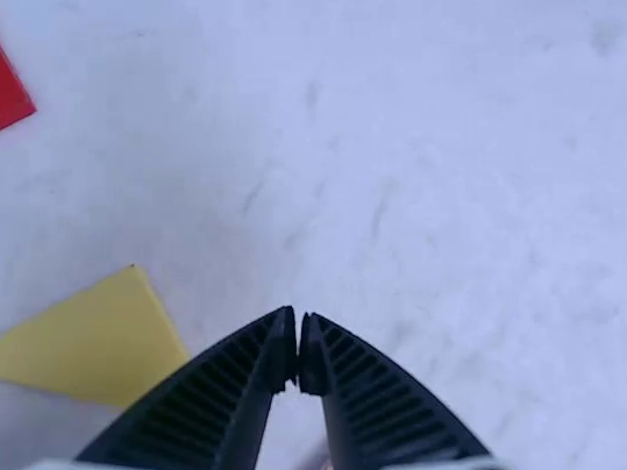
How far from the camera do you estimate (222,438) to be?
0.09 m

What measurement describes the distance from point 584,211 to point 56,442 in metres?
0.22

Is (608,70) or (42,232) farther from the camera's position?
(608,70)

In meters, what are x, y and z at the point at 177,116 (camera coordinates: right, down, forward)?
(-0.056, -0.048, 0.216)

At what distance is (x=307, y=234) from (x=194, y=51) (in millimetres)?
93

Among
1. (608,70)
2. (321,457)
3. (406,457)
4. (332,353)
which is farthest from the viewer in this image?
(608,70)

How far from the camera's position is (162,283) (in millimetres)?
197

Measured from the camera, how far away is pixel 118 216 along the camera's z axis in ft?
0.67

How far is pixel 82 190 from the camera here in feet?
0.67

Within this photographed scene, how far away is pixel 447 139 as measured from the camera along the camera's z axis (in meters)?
0.22

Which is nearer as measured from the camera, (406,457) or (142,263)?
(406,457)

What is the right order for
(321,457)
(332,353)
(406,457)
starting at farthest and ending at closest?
(321,457)
(332,353)
(406,457)

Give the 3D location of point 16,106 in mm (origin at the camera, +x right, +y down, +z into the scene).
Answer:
(-117, -51, 210)

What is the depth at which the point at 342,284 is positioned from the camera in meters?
0.20

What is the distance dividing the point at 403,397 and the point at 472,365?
110 mm

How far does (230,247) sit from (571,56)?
0.574ft

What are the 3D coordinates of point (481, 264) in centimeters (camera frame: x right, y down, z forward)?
(6.7, 1.2, 20.8)

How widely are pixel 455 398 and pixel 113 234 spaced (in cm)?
14.2

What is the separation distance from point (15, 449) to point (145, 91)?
14.1 cm

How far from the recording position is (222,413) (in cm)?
9.4

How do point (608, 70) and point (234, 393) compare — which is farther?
point (608, 70)

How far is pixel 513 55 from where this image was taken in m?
0.24

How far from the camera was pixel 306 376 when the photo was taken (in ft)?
0.41
